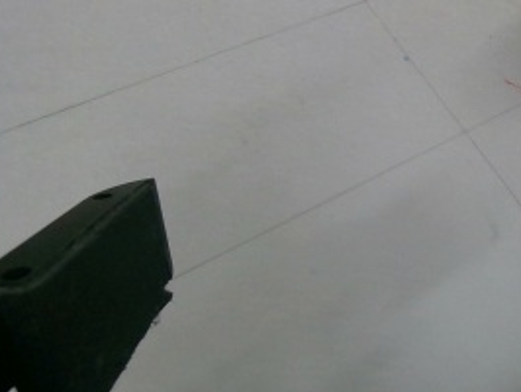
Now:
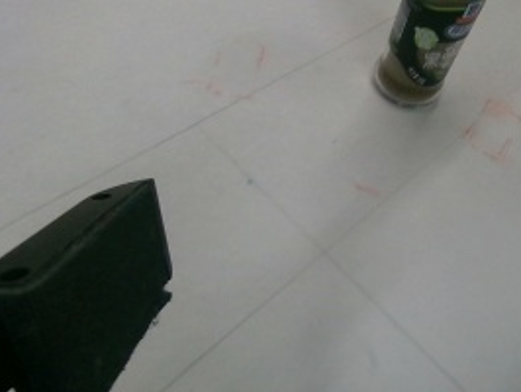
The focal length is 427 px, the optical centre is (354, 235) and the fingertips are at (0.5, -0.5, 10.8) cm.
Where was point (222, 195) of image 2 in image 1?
[379, 65]
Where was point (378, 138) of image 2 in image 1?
out of view
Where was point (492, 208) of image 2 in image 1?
out of view
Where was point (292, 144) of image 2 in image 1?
[450, 32]
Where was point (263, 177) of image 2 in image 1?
[419, 56]
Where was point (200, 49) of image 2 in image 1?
out of view
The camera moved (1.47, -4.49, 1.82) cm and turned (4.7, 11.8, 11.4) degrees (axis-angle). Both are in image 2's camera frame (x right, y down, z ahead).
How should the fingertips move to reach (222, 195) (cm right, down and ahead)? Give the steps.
Same point in image 1: (379, 65)
Lens distortion: small
Corrected for the turn = (379, 65) rotated by (-4.7, -11.8, -11.4) degrees = (261, 109)
Shift in y = 109 - 195 = -86 px
Pixels from centre = 109 - 235 = -126 px
Depth = (focal length * move down - pixels from centre * move ahead) / shift = (427 * (-4.49) - (-126) * 1.82) / (-86) = (-1917.23 - (-229.32)) / (-86) = -1687.91 / (-86) = 19.6 cm
Right of the camera = (x - centre x) * depth / focal length = (222 - 354) * 19.6 / 427 = -6.1 cm
Down from the camera = (y - centre y) * depth / focal length = (195 - 235) * 19.6 / 427 = -1.8 cm
From the fingertips = (right, down, depth) - fingertips = (-6.1, -1.8, 19.6) - (0.5, -0.5, 10.8) = (-6.6, -1.3, 8.8) cm
Between the fingers? no
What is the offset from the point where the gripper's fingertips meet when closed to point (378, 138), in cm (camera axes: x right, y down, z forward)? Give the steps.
Same point in image 1: out of view, so can't triangulate
Estimated depth: about 23.1 cm
Right of the camera = (x - centre x) * depth / focal length = (378 - 354) * 23.1 / 427 = 1.3 cm
Down from the camera = (y - centre y) * depth / focal length = (138 - 235) * 23.1 / 427 = -5.2 cm
From the fingertips = (right, down, depth) - fingertips = (1.3, -5.2, 23.1) - (0.5, -0.5, 10.8) = (0.8, -4.7, 12.3) cm
Between the fingers? no
